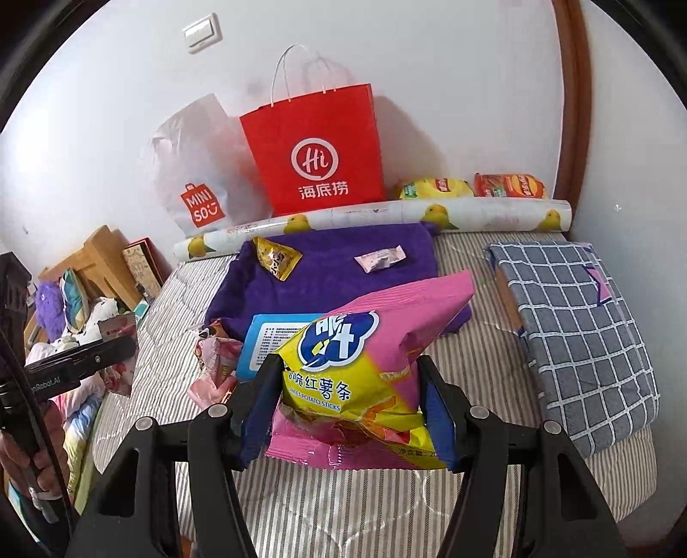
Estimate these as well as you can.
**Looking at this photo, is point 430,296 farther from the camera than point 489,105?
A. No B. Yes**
A.

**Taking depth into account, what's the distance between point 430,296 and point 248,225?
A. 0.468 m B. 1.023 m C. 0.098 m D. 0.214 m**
A.

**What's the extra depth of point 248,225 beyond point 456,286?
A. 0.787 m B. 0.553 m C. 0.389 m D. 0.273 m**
C.

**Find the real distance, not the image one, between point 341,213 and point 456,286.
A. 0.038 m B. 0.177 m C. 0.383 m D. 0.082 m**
C.

